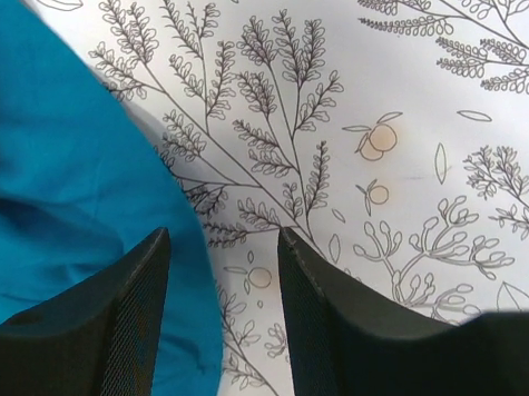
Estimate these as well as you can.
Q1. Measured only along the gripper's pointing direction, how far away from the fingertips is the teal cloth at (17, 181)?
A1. 1.9 cm

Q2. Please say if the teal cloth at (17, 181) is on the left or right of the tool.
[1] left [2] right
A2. 1

